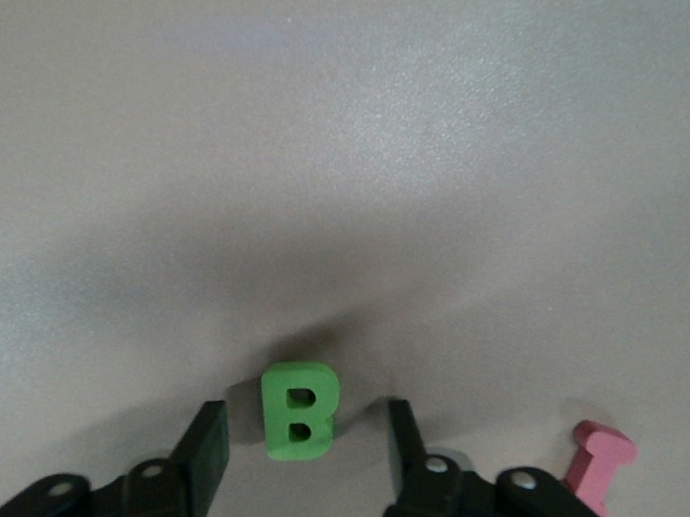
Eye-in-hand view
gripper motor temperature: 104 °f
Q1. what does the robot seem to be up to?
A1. it looks like it's lining up its gripper to grab something, or has just let it go.

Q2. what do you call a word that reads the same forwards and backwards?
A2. a palindrome

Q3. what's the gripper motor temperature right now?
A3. the gripper motor is at 104 °f.

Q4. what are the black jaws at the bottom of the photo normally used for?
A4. they're used for gripping and picking up objects.

Q5. What's the distance from my viewpoint to the pink letter located at [599, 459]? (in inches) A rough figure will do. Return JSON.
A5. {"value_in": 6}

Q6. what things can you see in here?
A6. a green letter b, a pink letter-like piece, black gripper jaws and a plain grey surface

Q7. Work out how far the point at [648, 471] is from the camera's viewpoint. (in inches) A rough figure will do. Return JSON.
A7. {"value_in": 6}

Q8. i need the depth for the point at [319, 145]
(in inches) A rough figure will do. Return JSON.
A8. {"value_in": 6}

